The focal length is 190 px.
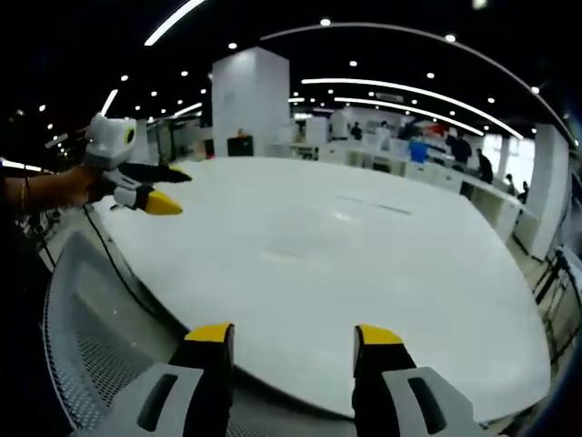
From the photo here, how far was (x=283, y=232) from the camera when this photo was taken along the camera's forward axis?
0.436 meters

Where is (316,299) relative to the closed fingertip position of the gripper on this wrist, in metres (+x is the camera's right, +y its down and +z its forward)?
(0.025, 0.043, 0.143)

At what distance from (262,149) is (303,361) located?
9.661ft

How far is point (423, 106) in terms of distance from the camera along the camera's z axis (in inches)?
146.71

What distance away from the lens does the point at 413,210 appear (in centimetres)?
57.0

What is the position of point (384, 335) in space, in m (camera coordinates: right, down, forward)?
(0.050, 0.056, 0.086)

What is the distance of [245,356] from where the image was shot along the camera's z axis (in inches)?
7.42

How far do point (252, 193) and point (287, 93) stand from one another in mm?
3058

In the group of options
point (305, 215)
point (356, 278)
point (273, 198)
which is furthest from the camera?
point (273, 198)

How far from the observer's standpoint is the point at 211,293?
10.74 inches

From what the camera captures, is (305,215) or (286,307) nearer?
(286,307)

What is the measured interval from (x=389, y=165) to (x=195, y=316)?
4.735 m

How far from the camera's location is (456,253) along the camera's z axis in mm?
355

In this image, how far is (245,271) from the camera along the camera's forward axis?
0.320 m

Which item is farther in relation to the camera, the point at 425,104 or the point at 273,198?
the point at 425,104

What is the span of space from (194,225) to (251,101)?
267.6 cm

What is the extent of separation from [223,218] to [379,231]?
0.405 meters

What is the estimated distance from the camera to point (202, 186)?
77.2 centimetres

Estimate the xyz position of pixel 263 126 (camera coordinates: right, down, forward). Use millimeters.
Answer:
(-427, -1610, 2575)

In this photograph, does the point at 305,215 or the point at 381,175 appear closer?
the point at 305,215

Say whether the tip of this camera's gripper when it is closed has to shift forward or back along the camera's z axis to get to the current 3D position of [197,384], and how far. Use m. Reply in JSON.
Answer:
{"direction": "back", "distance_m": 0.081}

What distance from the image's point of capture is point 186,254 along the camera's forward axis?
355 mm

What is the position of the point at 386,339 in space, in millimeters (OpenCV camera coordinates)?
(50, 56, 82)

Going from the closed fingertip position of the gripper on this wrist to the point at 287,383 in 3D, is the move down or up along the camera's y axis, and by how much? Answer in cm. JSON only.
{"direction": "down", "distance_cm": 10.7}

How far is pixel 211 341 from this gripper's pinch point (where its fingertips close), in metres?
0.070

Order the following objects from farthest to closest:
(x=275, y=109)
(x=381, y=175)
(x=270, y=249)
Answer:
(x=275, y=109) → (x=381, y=175) → (x=270, y=249)

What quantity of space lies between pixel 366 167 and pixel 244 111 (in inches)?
118.13
